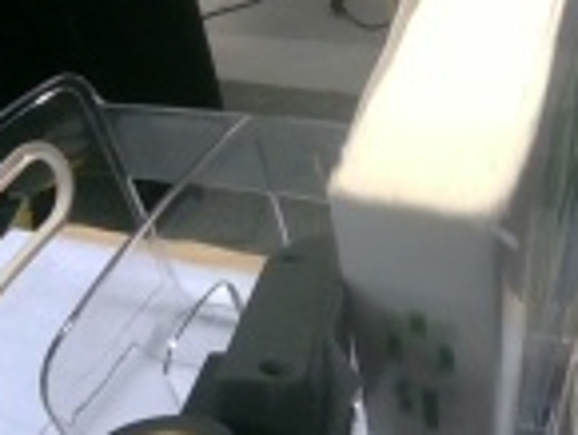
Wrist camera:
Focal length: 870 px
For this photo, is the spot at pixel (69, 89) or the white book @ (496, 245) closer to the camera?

The white book @ (496, 245) is closer.

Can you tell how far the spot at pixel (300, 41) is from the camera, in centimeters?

It's 205cm away.

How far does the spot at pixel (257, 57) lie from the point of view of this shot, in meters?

Maybe 2.04m.

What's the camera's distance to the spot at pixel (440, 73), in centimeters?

It's 8cm away.

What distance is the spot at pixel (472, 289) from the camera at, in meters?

0.07m or so.

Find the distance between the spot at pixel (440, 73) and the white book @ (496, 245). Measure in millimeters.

Roughly 18mm.

